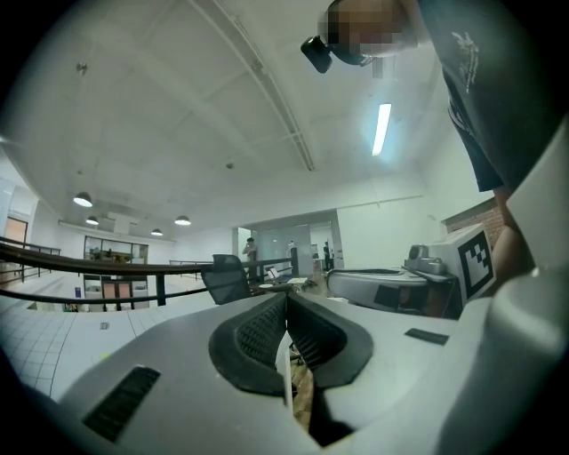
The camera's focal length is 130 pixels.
In this image, the depth of the surface at 240,244 is roughly 4.5 meters.
In camera coordinates, the surface at 257,214 has a depth of 3.9 meters.
Along the camera's viewing axis, the surface at 186,199 is 4.3 meters out.
